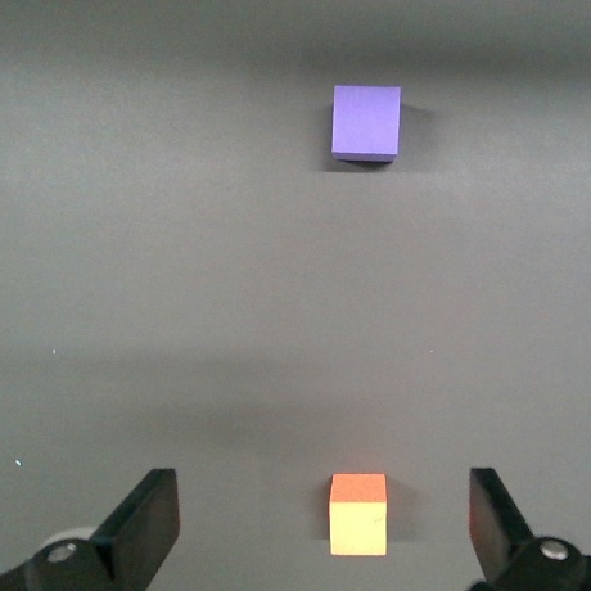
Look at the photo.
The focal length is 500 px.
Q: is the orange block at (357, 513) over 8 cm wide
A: No
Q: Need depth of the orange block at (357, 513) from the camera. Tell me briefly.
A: Roughly 52.1 cm.
